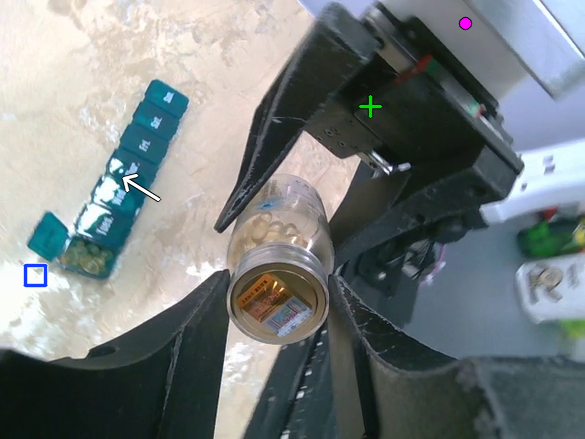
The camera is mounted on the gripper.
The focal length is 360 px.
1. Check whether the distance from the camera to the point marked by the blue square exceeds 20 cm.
Yes.
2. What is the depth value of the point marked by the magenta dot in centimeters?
11.6
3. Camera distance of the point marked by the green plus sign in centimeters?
15.7
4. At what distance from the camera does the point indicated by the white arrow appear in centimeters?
31.0
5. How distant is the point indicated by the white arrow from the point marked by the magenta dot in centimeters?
28.6
